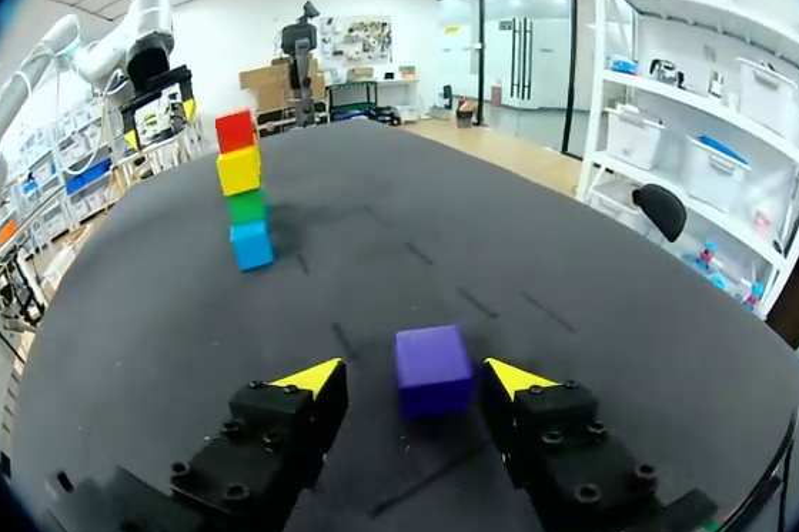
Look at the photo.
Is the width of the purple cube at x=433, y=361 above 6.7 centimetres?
No
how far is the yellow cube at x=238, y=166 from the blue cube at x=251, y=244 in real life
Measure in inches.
About 2.4 inches, straight-line.
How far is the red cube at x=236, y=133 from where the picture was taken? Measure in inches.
Roughly 7.5 inches from the viewpoint.
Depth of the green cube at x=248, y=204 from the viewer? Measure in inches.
Around 8.3 inches.
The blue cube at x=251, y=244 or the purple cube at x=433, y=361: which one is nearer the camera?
That would be the purple cube.
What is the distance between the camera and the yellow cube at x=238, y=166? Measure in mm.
That's 187 millimetres.
